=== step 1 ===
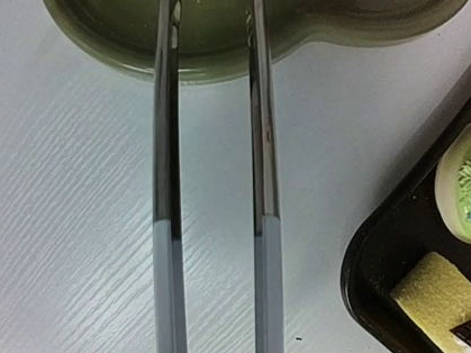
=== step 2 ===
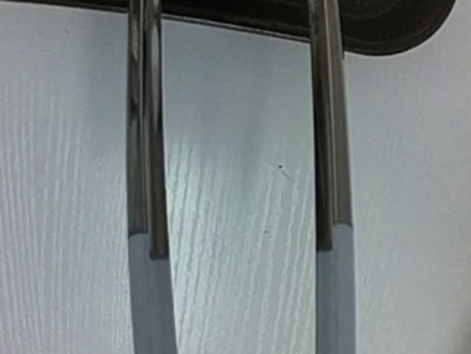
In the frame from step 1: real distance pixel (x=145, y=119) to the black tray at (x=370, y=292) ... 15.0cm
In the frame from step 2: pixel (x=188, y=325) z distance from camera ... 25.4cm
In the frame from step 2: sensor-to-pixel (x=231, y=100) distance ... 22.2cm
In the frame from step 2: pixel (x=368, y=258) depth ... 25.1cm
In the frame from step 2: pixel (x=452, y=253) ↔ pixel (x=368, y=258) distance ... 4.9cm
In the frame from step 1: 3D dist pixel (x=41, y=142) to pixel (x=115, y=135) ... 4.2cm
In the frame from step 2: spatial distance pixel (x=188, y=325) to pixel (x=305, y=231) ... 7.8cm
